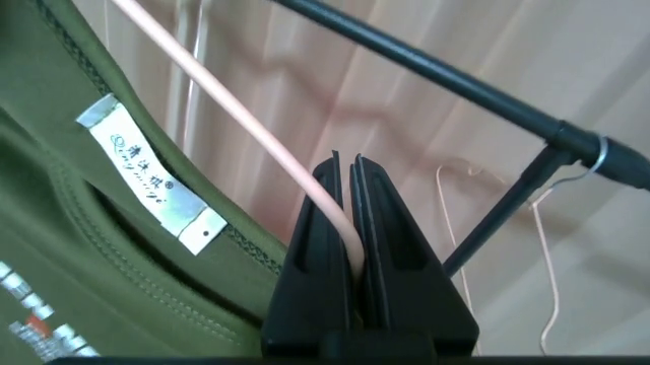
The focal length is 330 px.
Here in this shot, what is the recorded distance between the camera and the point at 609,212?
20.06 inches

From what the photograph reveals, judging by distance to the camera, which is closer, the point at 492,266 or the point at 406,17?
the point at 406,17

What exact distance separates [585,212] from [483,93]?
15.60 inches

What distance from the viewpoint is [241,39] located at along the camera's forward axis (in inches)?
20.96

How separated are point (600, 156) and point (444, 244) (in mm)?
393

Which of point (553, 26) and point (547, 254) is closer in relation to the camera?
point (553, 26)

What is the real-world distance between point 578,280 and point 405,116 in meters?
0.44

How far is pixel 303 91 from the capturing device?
1.832 ft

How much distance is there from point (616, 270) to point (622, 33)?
0.40 metres

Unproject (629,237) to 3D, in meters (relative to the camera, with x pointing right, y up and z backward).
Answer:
(0.489, -0.088, -0.520)

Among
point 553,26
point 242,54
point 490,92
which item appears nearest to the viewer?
point 490,92

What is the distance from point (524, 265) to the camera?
24.06 inches

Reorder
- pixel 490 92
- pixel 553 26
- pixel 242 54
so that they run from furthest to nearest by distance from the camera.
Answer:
pixel 242 54 → pixel 553 26 → pixel 490 92

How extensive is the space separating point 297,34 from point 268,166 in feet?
0.90

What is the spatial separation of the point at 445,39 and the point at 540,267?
0.45 meters

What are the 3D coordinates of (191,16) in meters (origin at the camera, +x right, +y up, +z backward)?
(-0.223, 0.282, -0.551)

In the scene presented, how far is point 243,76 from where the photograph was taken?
57.7 cm

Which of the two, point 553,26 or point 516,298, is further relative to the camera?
point 516,298

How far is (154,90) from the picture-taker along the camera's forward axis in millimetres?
642

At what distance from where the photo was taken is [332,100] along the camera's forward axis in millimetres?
550

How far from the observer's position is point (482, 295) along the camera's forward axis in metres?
0.68

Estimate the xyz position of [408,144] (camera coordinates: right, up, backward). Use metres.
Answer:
(0.142, 0.064, -0.547)

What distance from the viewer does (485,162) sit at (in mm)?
525
